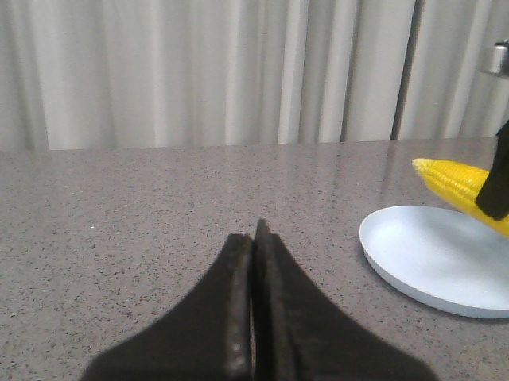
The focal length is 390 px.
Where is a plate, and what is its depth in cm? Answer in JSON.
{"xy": [437, 254], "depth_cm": 43.0}
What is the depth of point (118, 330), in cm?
32.0
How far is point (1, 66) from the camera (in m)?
0.633
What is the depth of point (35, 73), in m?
0.645
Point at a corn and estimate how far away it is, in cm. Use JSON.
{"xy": [456, 182], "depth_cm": 39.7}
